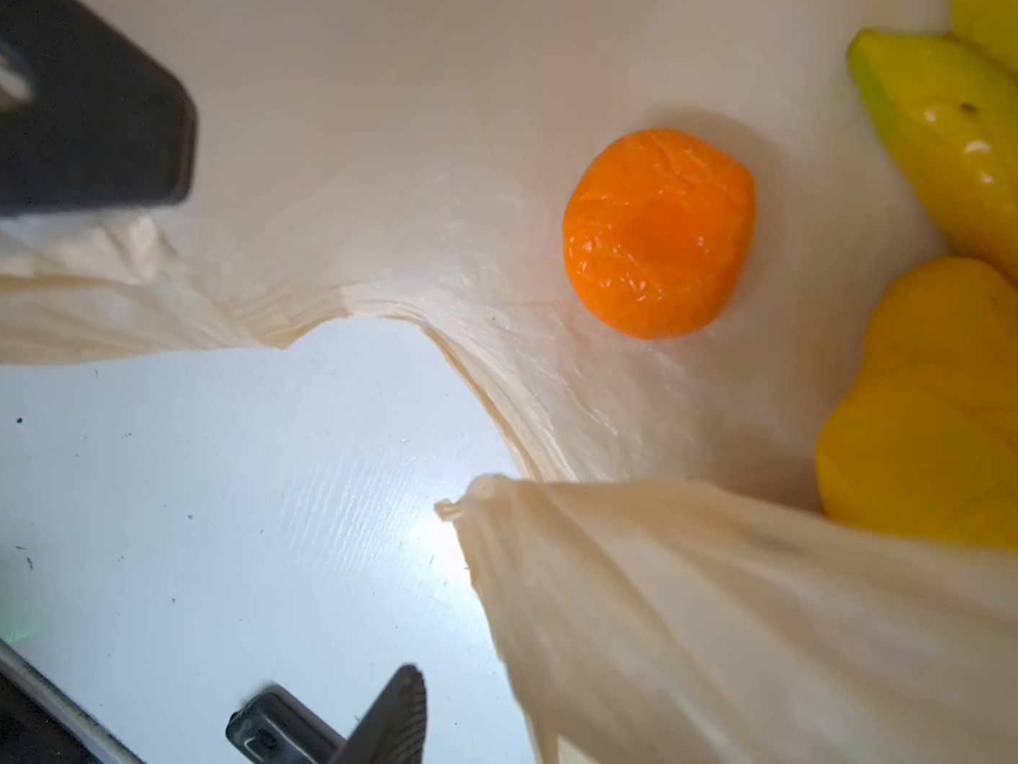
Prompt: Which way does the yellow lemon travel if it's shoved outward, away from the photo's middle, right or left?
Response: right

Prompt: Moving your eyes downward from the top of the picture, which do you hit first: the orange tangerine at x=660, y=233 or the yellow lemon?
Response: the orange tangerine

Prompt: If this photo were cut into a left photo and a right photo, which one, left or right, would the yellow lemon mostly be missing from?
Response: left

